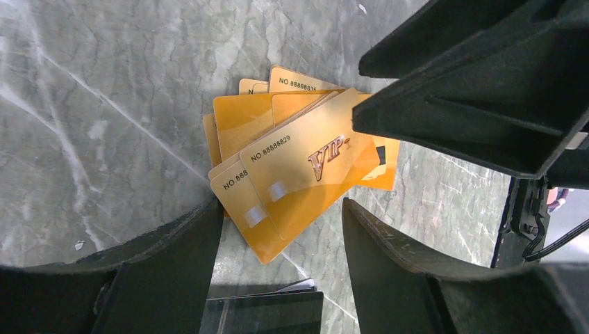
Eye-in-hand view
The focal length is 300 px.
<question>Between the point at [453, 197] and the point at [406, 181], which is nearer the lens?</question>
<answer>the point at [406, 181]</answer>
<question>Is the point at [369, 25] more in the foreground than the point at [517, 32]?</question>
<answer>no</answer>
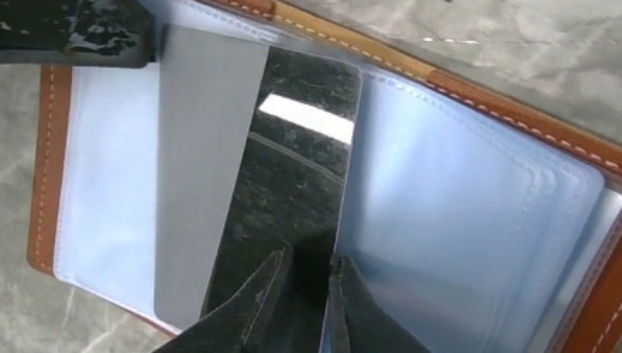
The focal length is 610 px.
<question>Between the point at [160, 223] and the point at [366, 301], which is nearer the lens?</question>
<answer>the point at [366, 301]</answer>
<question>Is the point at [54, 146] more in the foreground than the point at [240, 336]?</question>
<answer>no</answer>
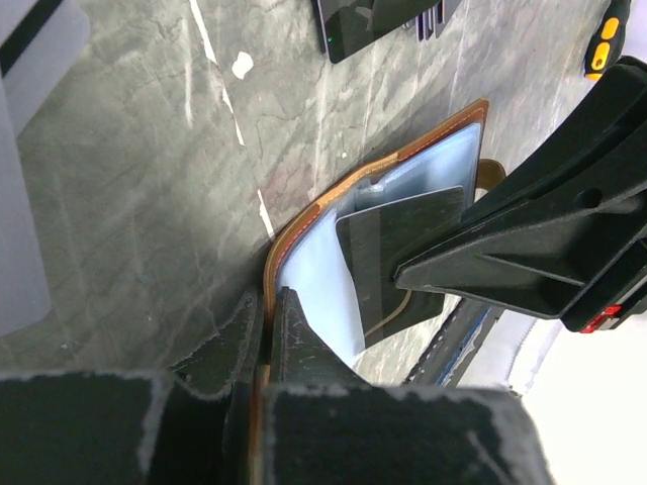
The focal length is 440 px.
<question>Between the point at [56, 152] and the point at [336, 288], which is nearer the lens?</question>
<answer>the point at [56, 152]</answer>
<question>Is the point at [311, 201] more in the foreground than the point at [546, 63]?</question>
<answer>yes</answer>
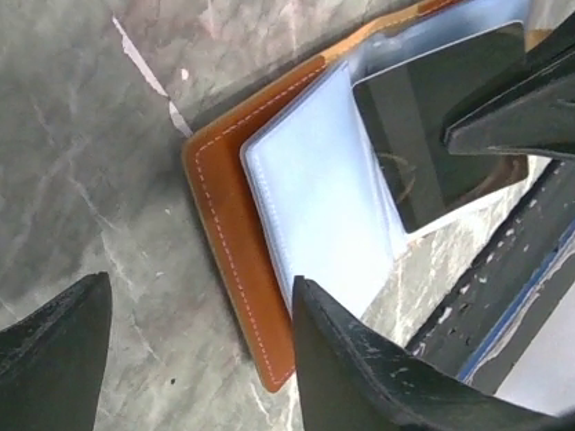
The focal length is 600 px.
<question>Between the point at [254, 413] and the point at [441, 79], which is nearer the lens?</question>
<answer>the point at [441, 79]</answer>
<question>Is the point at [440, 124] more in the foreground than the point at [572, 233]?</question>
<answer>yes</answer>
